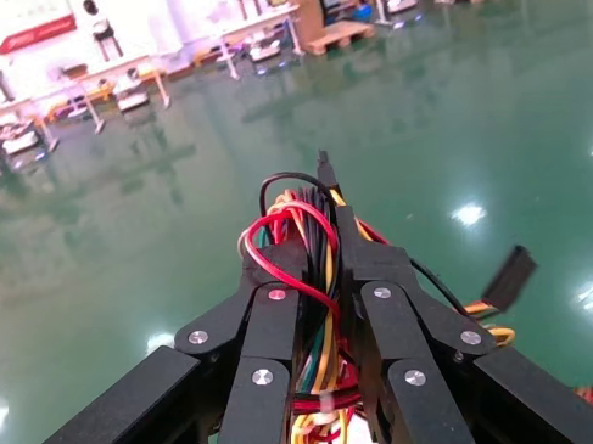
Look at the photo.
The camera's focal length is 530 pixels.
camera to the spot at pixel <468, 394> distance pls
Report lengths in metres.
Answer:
0.104m or so.
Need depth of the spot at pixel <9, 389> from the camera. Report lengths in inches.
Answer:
About 92.4in.
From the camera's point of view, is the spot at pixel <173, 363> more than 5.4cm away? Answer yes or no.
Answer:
yes
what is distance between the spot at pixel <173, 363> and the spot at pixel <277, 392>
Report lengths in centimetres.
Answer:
That's roughly 2.1cm.
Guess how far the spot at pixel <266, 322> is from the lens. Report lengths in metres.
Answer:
It's 0.114m away.
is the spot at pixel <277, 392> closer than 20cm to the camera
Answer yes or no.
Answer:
yes
